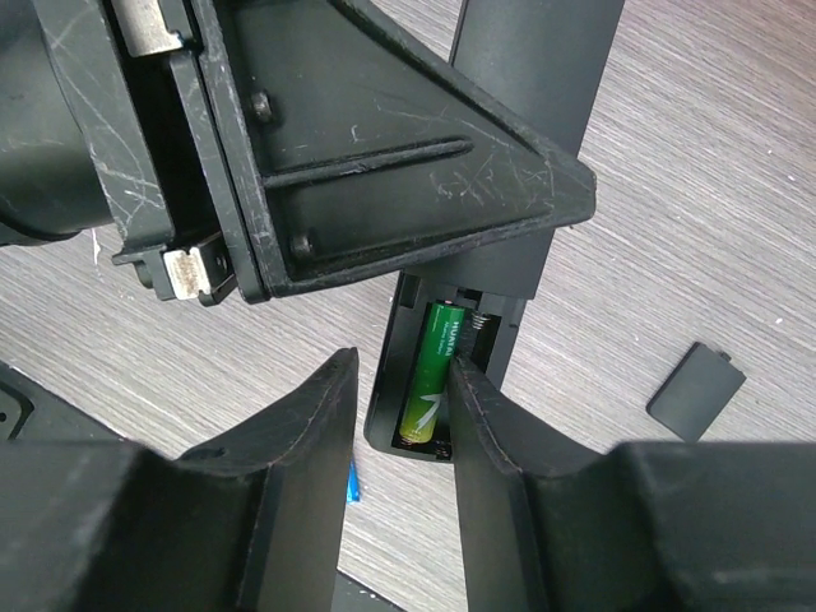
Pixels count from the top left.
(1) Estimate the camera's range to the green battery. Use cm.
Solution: 14.0 cm.
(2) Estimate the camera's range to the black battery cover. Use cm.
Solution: 31.4 cm.
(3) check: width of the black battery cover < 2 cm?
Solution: No.
